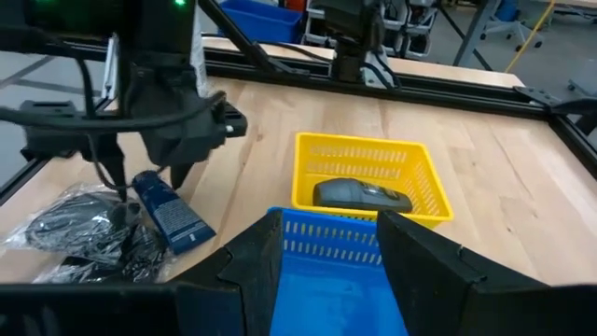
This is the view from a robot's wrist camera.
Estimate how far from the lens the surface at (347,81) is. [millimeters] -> Approx. 528 millimeters
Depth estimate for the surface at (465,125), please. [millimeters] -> Approx. 497 millimeters
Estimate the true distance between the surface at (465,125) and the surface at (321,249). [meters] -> Approx. 0.362 meters
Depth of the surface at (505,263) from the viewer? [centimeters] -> Approx. 31.3 centimeters
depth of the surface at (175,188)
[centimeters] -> Approx. 32.6 centimeters
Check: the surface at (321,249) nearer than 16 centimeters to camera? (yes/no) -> No
